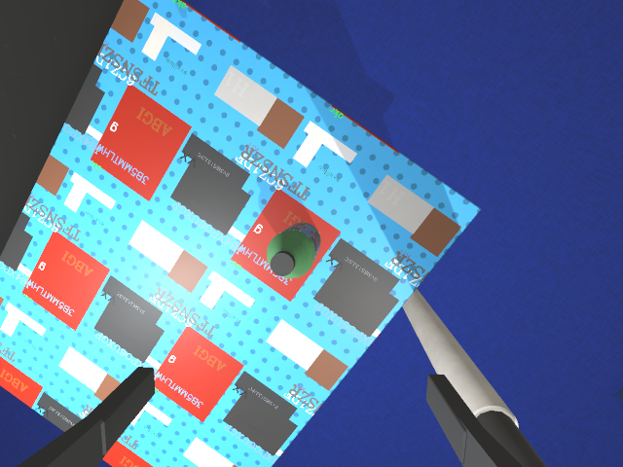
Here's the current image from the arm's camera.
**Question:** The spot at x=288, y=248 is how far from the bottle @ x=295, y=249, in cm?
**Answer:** 1.0 centimetres

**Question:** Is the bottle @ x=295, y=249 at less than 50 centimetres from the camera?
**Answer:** yes

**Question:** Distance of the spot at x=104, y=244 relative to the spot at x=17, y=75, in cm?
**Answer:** 30.5 centimetres

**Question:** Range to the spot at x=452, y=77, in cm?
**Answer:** 120.0 centimetres

